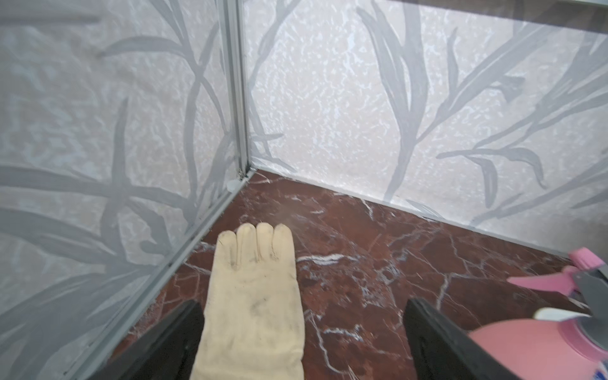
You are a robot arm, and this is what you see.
Query: Depth of the cream glove at pixel (254, 288) minus depth of the pink spray bottle at pixel (542, 349)? Give it in centimetres.
Result: approximately 13.3 centimetres
Query: Relative to the camera, is the point at (127, 56) nearer than the point at (468, 247)? Reply YES or NO.
Result: YES
Query: What is the distance between the camera and the point at (91, 323)? Give it in centimetres.
Result: approximately 30.2 centimetres
Query: Okay, the point at (353, 151) versus the point at (73, 132): which one's closer to the camera?
Result: the point at (73, 132)
Query: The cream glove at pixel (254, 288) from the pink spray bottle at pixel (542, 349), distance? Give it in centimetres.
Result: approximately 32.3 centimetres
